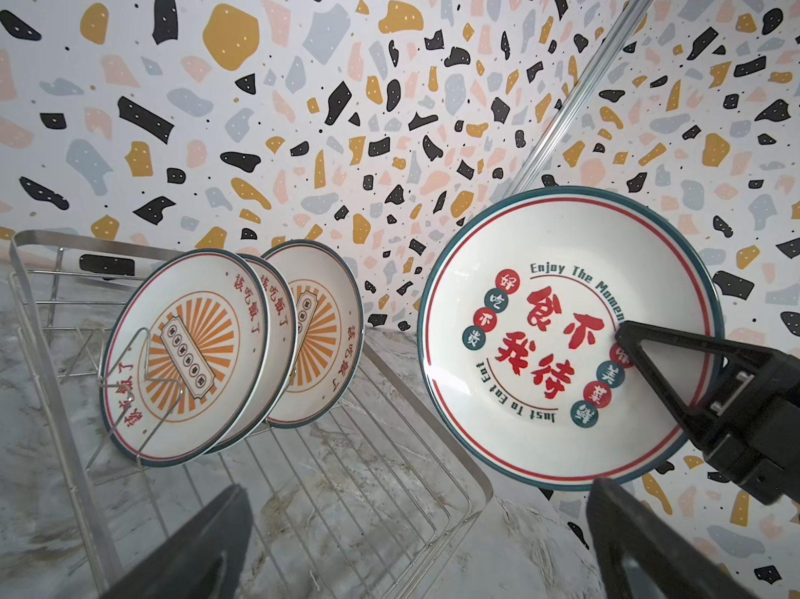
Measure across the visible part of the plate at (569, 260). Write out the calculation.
Physical span ≈ 20.1 cm
Opposite edges: (516, 478), (614, 193)
Span in pixels = sqrt((614 - 516)^2 + (478 - 193)^2) = 301 px
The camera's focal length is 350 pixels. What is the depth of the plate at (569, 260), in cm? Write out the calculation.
Distance = focal length * physical span / span in pixels = 350 * 20.1 / 301 = 23.4 cm
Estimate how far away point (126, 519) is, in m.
0.272
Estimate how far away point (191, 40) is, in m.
0.395
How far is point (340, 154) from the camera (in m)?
0.571
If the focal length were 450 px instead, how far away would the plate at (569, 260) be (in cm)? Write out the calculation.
Distance = focal length * physical span / span in pixels = 450 * 20.1 / 301 = 30.0 cm
